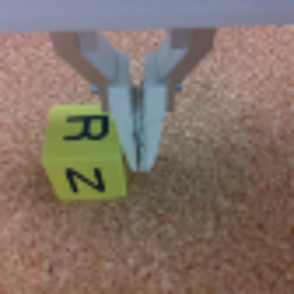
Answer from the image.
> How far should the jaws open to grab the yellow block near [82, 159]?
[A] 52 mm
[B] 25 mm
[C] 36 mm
[C]
